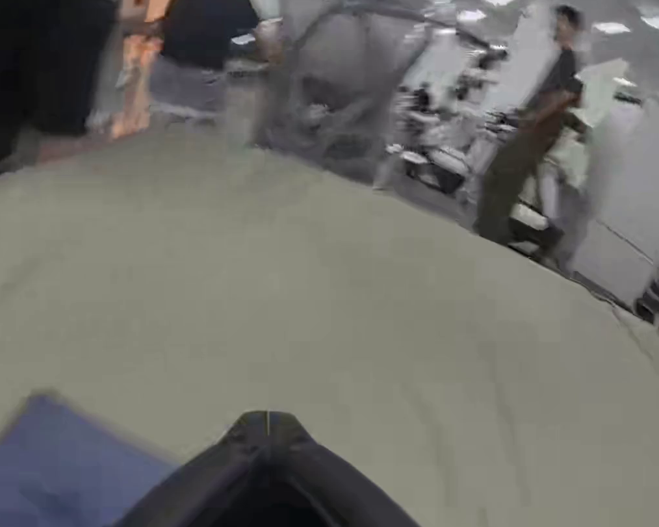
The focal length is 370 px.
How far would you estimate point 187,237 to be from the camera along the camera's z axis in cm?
51.9

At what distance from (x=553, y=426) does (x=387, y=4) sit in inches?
39.81

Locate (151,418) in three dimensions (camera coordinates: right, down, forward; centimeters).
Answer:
(-14.4, 13.2, 26.7)

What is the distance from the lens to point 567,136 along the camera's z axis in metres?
2.503

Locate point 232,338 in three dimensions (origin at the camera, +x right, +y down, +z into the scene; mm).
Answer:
(-103, 82, 385)

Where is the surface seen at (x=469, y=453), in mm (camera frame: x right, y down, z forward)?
(162, 208, 365)

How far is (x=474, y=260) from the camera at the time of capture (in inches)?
34.99

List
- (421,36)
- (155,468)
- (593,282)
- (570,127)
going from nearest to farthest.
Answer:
(155,468) → (421,36) → (570,127) → (593,282)

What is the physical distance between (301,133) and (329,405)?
3.098 ft

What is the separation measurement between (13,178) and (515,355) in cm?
91.8

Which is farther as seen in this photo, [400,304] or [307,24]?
[307,24]

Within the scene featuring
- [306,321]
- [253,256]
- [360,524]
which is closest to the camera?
[360,524]

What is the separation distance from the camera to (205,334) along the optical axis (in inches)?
14.76

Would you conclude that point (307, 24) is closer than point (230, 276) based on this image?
No

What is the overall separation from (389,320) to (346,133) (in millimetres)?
773

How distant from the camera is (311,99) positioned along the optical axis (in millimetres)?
1090

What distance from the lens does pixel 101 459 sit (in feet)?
0.700

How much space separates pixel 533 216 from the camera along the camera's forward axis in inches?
111.86

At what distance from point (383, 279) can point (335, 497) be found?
1.848 feet

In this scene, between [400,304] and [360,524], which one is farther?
[400,304]

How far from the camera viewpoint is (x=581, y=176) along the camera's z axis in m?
3.103

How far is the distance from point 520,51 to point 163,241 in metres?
6.273

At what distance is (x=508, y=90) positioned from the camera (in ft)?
16.522
